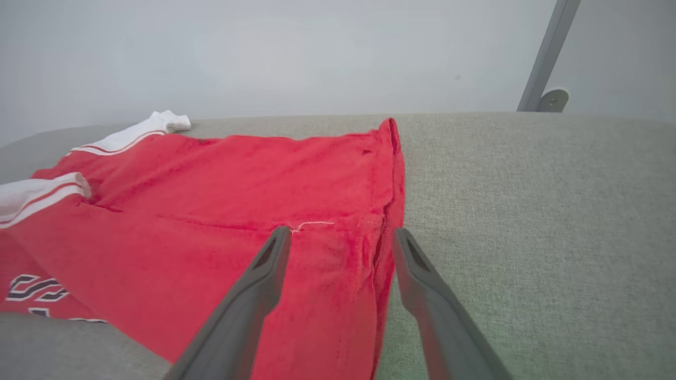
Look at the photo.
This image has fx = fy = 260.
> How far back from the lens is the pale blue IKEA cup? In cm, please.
Pale blue IKEA cup not visible.
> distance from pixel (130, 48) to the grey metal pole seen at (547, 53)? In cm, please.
Around 70.8 centimeters.
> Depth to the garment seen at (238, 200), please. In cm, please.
Around 22.4 centimeters.
